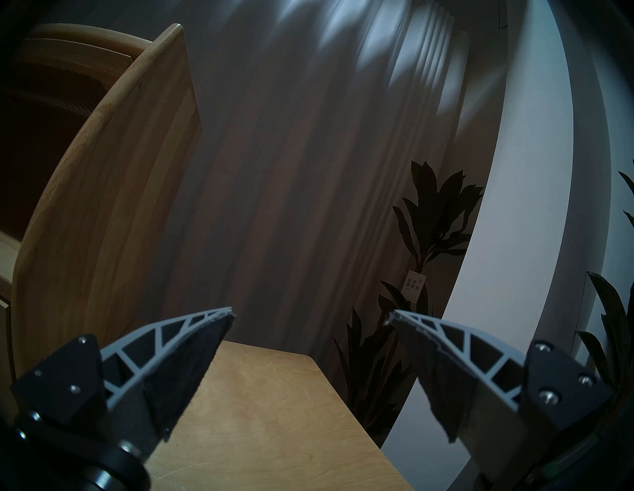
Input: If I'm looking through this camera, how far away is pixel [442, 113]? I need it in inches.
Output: 58.3 in.
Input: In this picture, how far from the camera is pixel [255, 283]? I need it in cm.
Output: Somewhere near 107.2 cm.
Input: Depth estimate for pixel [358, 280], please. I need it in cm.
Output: 127.7 cm.
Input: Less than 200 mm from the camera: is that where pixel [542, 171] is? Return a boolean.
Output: false
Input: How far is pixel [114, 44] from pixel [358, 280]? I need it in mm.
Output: Straight line: 1253 mm.
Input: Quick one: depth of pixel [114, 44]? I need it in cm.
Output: About 15.5 cm.
